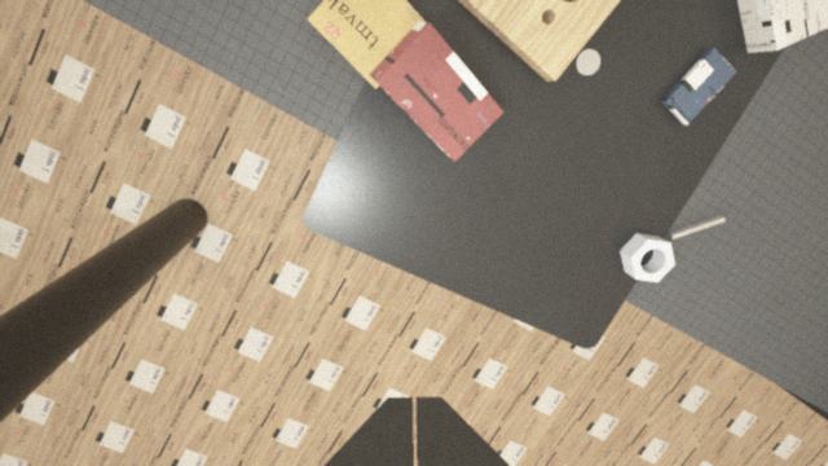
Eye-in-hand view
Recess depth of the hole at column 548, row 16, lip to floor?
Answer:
12 mm
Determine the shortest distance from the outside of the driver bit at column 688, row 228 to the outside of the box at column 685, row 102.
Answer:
95 mm
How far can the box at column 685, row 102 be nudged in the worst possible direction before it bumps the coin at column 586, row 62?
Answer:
66 mm
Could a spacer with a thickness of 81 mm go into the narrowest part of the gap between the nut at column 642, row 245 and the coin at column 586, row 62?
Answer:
Yes
